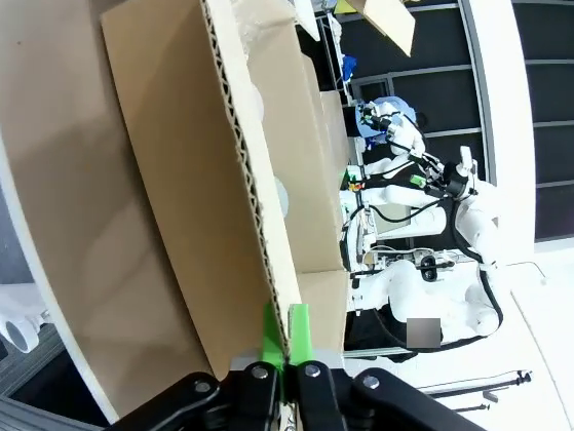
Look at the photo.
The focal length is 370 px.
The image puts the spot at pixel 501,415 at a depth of 269 cm.
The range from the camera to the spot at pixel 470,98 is 443 cm.
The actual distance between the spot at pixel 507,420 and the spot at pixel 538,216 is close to 325 cm.
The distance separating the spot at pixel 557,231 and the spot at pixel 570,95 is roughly 205 cm.
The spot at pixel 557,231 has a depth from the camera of 468 cm.
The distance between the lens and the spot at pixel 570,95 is 396 cm.
